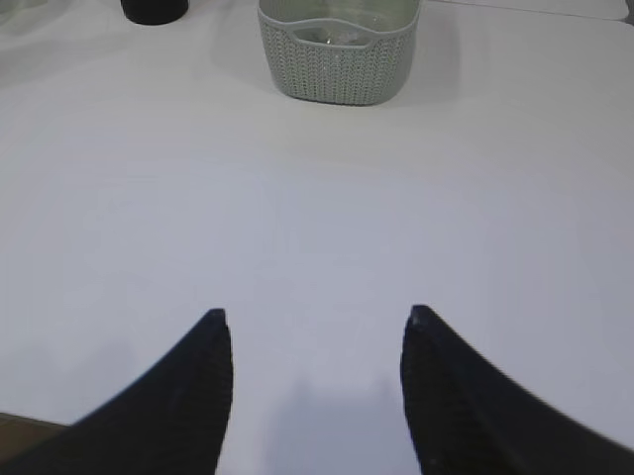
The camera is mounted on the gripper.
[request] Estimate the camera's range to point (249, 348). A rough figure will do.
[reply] 34 cm
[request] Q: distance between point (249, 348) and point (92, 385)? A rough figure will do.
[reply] 10 cm
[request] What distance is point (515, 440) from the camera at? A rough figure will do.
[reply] 7 cm
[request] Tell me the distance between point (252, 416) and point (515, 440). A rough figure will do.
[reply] 28 cm
